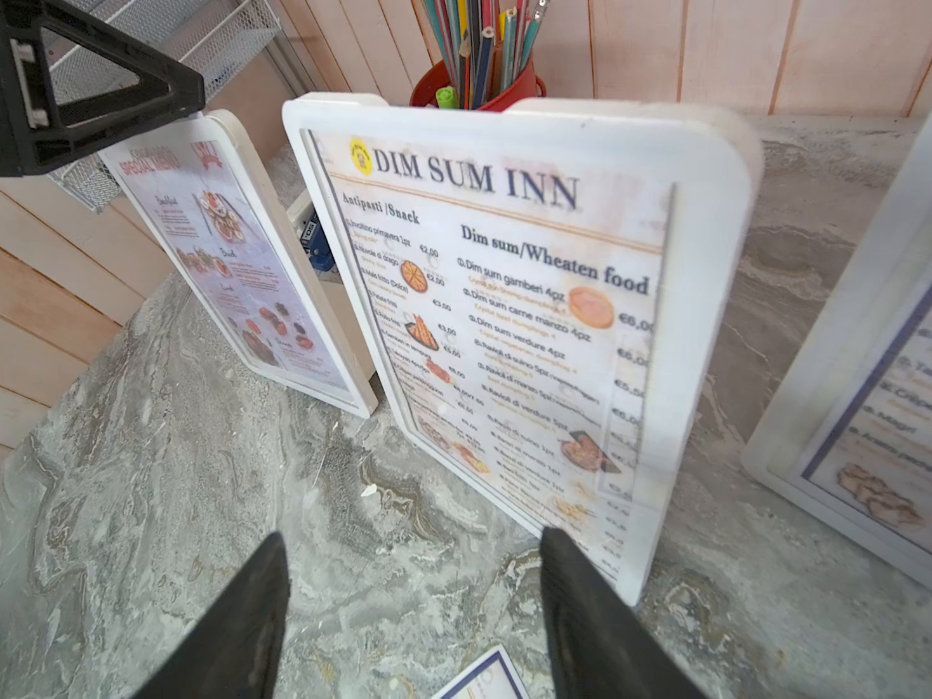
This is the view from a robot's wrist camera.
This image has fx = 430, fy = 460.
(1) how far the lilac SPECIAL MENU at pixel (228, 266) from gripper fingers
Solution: 10.2 inches
